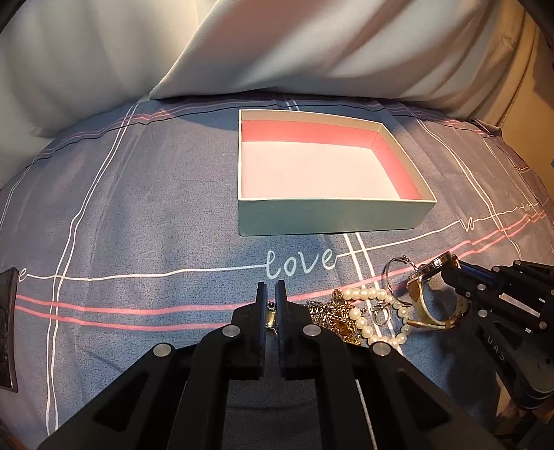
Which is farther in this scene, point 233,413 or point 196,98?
point 196,98

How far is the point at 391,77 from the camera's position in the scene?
0.313 meters

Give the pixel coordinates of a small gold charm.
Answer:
[271,318]

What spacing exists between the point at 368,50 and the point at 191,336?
0.419 m

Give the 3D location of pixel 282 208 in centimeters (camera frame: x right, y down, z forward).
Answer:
(0.4, -1.2, 17.1)

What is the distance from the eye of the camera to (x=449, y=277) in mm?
138

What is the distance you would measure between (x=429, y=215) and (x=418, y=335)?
0.505ft

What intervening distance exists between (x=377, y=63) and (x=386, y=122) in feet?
0.391

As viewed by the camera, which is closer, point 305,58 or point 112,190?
point 112,190

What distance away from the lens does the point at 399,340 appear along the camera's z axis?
14.6 cm

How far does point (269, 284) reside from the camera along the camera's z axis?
0.555 feet

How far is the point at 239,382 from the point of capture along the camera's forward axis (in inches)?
4.78

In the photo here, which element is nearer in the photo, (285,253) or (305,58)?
(285,253)

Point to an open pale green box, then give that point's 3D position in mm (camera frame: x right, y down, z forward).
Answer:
(331, 212), at (45, -10, 182)

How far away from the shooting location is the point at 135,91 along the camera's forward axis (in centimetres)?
33.0

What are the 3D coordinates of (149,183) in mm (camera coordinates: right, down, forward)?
(-147, -49, 227)

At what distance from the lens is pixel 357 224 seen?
201 mm

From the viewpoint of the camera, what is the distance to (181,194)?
0.218 metres

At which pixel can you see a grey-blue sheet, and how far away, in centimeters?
(145, 203), 20.8 centimeters

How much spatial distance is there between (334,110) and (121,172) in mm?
356
